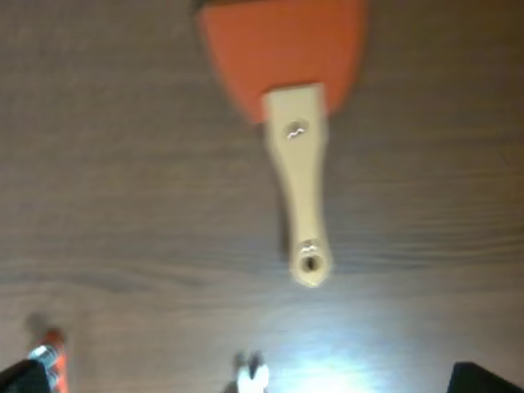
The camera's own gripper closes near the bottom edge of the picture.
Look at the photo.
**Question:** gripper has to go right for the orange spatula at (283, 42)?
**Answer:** yep

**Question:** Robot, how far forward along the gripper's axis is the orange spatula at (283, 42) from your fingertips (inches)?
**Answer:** Roughly 8.2 inches.

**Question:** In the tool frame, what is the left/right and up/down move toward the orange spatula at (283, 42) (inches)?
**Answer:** 0.9 inches right; 2.7 inches up.

